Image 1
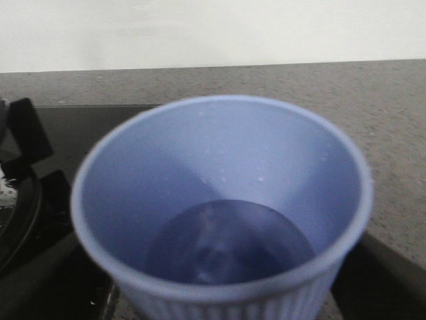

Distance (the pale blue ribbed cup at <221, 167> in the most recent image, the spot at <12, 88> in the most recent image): 38 cm
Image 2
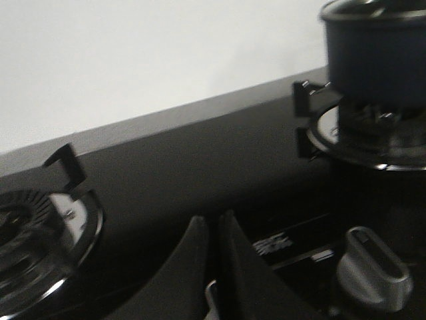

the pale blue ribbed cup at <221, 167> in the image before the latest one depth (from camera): 13 cm
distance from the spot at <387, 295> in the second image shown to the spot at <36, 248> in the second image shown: 27 cm
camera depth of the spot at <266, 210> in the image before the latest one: 13 cm
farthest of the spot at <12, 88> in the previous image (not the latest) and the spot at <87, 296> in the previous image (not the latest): The spot at <12, 88> in the previous image (not the latest)
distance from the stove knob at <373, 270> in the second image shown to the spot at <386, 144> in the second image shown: 16 cm
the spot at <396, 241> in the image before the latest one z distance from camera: 20 cm
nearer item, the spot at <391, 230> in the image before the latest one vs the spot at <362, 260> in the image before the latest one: The spot at <362, 260> in the image before the latest one
